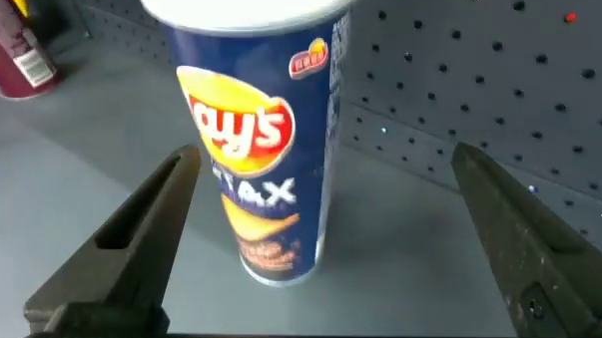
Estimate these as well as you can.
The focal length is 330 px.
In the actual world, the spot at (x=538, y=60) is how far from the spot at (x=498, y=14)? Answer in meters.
0.040 meters.
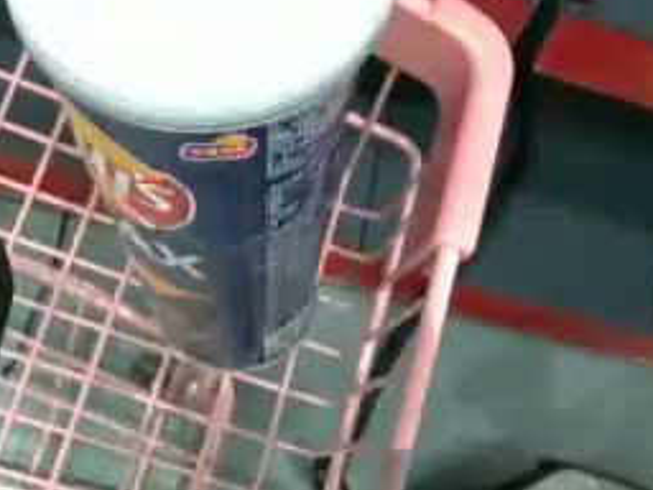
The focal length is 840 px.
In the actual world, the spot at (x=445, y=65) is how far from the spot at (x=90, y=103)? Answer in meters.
0.155 meters.
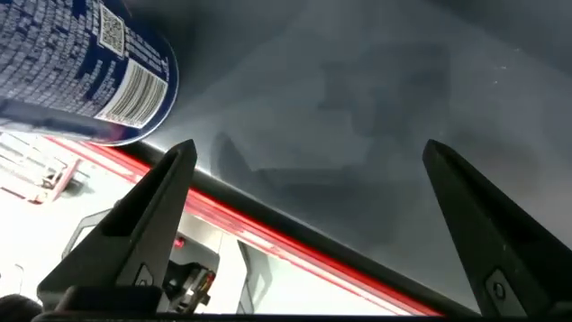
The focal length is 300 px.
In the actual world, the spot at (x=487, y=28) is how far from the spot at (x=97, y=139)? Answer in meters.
0.206 meters.
